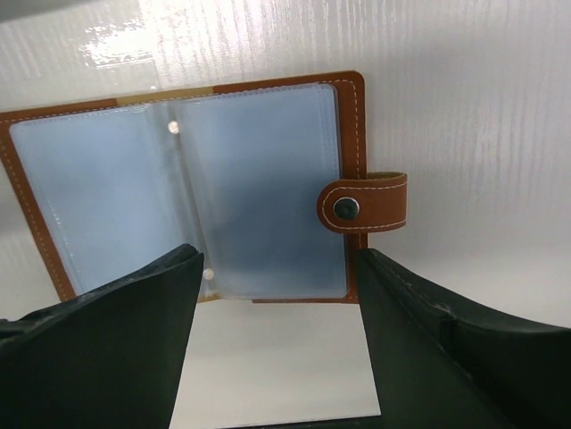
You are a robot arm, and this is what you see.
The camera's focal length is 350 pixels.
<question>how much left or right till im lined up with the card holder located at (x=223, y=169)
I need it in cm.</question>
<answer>2.4 centimetres left</answer>
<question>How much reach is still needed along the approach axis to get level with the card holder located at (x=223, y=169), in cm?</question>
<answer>~3.1 centimetres</answer>
